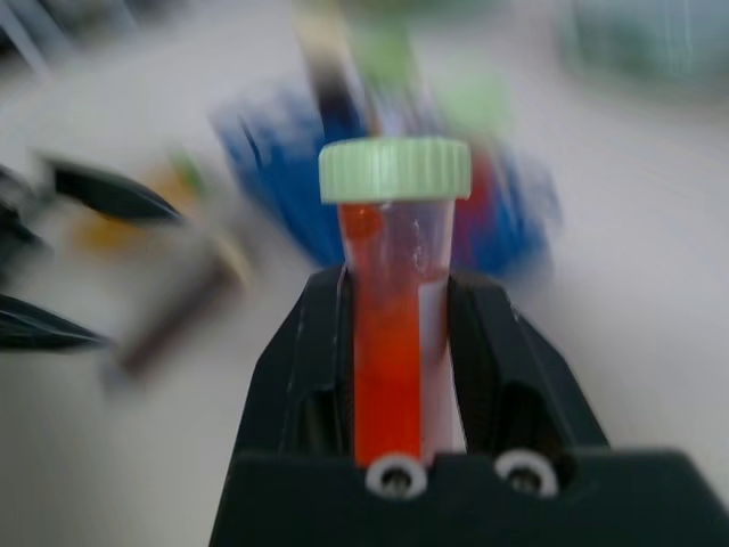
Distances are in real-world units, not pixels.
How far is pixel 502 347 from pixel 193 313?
0.242 metres

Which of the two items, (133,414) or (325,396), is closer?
(325,396)

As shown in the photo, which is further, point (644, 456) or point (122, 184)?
point (122, 184)

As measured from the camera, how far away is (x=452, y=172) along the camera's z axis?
87 millimetres

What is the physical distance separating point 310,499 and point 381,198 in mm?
54

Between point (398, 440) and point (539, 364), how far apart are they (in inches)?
1.79

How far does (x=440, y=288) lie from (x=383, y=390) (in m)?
0.026

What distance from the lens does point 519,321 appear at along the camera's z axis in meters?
0.077

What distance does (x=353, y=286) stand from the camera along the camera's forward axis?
0.098m

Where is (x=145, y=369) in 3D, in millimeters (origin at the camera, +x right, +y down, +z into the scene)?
(-125, 56, 260)

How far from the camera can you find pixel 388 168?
0.084m

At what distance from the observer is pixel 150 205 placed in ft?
0.914

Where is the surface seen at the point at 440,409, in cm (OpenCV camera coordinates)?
(1.9, 3.1, 10.3)

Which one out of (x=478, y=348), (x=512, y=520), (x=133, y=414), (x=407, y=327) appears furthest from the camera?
(x=133, y=414)

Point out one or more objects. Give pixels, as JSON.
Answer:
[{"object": "clear plastic test tube", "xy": [393, 331]}]

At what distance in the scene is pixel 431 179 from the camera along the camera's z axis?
3.36 inches

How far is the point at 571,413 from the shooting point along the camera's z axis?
6.4 centimetres

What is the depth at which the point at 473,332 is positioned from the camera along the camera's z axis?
0.079m
